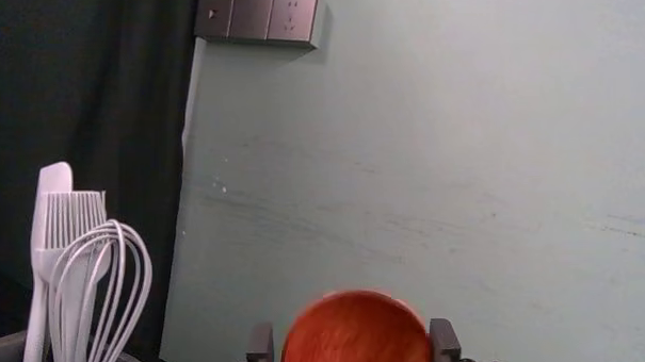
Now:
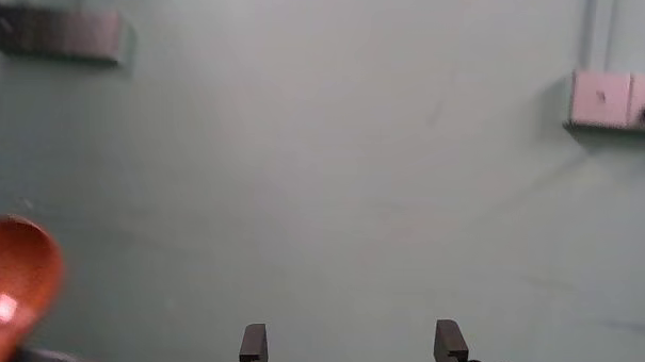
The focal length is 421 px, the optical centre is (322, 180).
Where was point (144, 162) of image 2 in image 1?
[336, 154]
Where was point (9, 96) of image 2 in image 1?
[209, 83]
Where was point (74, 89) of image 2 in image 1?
[268, 76]
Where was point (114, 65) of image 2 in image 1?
[309, 50]
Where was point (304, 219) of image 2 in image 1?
[522, 233]
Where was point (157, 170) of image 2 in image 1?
[349, 164]
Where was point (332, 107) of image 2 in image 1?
[570, 95]
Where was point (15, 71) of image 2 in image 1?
[215, 59]
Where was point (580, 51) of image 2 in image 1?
out of view
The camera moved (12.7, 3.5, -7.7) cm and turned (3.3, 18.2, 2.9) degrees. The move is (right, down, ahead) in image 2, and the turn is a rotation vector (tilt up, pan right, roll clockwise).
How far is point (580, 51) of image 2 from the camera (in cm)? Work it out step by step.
In image 1: out of view, so can't triangulate
Estimated depth ≈ 71.8 cm
